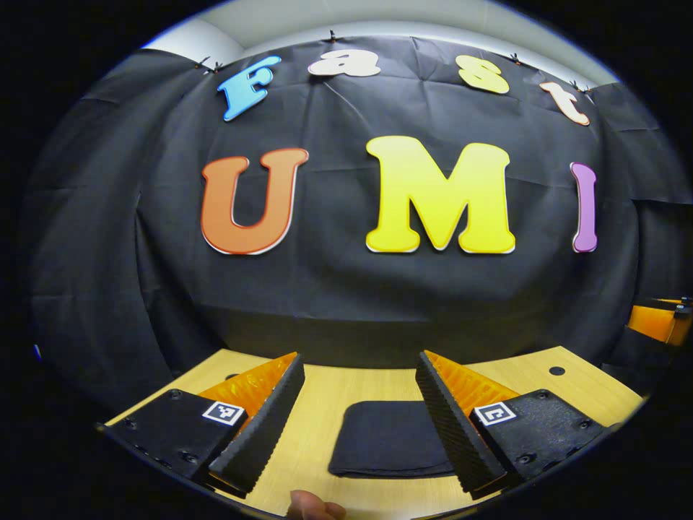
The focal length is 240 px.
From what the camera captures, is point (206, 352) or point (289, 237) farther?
point (206, 352)

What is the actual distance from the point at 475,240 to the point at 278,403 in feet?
1.689

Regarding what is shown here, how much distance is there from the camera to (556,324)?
0.446m

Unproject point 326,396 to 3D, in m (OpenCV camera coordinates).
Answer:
(-0.050, 0.332, 0.415)

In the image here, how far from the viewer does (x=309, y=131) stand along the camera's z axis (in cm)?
51.5

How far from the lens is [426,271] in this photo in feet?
1.576

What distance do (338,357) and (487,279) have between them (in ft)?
1.392

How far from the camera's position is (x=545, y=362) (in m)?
0.435

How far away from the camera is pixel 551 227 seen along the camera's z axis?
0.430 metres

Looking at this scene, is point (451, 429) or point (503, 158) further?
point (503, 158)

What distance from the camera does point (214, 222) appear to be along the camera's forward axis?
543 mm

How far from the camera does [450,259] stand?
474 millimetres

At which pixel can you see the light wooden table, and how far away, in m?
(331, 394), 0.425 m

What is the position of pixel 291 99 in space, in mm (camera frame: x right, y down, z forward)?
(-183, -555, 530)

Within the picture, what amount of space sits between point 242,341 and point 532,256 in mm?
824

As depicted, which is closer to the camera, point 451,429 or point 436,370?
point 451,429

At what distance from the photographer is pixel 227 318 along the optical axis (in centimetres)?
55.4

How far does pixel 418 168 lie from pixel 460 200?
12.6cm
